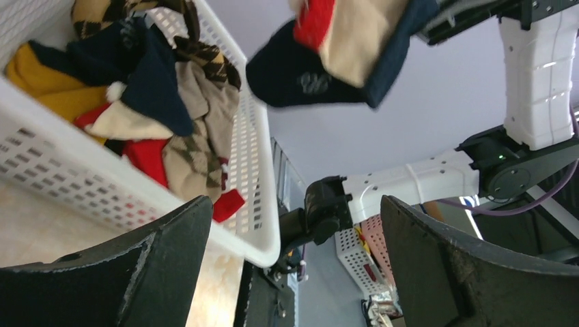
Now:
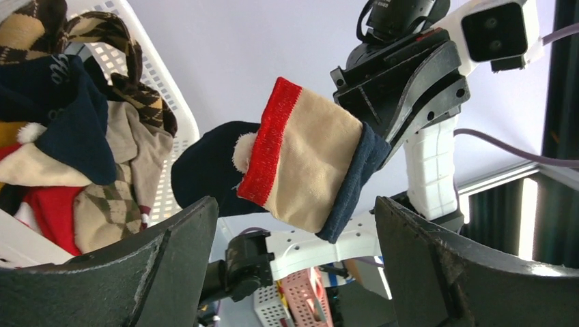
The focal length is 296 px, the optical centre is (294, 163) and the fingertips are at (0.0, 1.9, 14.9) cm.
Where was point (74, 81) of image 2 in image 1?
[142, 41]
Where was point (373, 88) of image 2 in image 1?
out of view
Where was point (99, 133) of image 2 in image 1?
[171, 86]
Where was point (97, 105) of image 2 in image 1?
[166, 61]
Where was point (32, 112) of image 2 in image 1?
[114, 75]
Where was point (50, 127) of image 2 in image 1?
[129, 83]
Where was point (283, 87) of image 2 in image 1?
out of view
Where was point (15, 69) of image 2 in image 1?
[94, 38]
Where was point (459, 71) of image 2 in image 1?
out of view
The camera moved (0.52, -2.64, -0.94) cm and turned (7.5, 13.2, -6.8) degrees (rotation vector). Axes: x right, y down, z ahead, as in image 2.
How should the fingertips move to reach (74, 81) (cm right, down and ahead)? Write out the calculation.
Same point in image 1: (142, 41)
Lens distortion: small
With the camera's turn undone = (142, 41) rotated by (-7.5, -13.2, 6.8) degrees = (70, 47)
Parallax in y = 47 - 81 = -34 px
Pixels from centre = 47 - 163 = -116 px
Depth = (focal length * move down - pixels from centre * move ahead) / parallax = (296 * (-2.64) - (-116) * (-0.94)) / (-34) = (-781.44 - 109.04) / (-34) = -890.48 / (-34) = 26.2 cm
Right of the camera ~ -19.8 cm
Down from the camera ~ -7.4 cm
From the fingertips = (right, down, depth) - fingertips = (-19.8, -7.4, 26.2) - (0.0, 1.9, 14.9) = (-19.8, -9.3, 11.3) cm
Between the fingers? no
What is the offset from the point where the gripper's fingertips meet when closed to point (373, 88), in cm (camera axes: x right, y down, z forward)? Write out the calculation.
Same point in image 1: out of view, so can't triangulate
Depth ~ 24.1 cm
Right of the camera = (x - centre x) * depth / focal length = (373 - 294) * 24.1 / 296 = 6.4 cm
Down from the camera = (y - centre y) * depth / focal length = (88 - 163) * 24.1 / 296 = -6.1 cm
From the fingertips = (right, down, depth) - fingertips = (6.4, -6.1, 24.1) - (0.0, 1.9, 14.9) = (6.4, -8.0, 9.2) cm
Between the fingers? no
